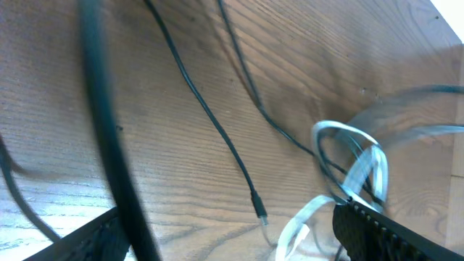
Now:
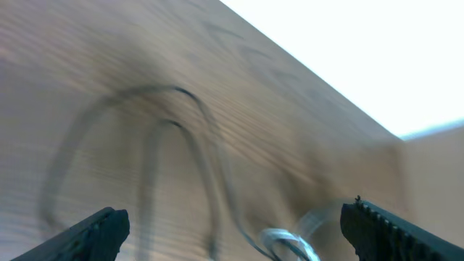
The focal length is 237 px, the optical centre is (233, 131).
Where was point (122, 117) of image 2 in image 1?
[45, 16]
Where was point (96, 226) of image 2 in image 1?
on the gripper
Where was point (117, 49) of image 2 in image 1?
out of view
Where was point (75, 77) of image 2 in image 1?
out of view
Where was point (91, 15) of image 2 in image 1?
out of view
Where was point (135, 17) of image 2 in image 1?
out of view
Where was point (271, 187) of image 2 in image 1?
[300, 122]
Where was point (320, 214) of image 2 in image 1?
[357, 151]
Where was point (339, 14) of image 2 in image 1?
out of view
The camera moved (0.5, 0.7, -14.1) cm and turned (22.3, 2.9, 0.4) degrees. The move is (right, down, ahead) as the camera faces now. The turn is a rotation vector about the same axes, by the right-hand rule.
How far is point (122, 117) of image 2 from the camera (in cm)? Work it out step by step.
Match in image 1: (45, 16)
Lens distortion: small
With the camera's turn undone = (45, 16) rotated by (-22.3, -2.9, -0.4) degrees = (45, 115)
Disparity in x = 45 - 122 = -77 px
Pixels from centre = 45 - 233 = -188 px
Depth = (focal length * move right - pixels from centre * move ahead) / disparity = (237 * 0.5 - (-188) * (-14.1)) / (-77) = (118.5 - 2650.8) / (-77) = -2532.3 / (-77) = 32.9 cm
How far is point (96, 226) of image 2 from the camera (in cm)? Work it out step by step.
Match in image 1: it moves with the camera, so can't triangulate
Depth ≈ 7.5 cm
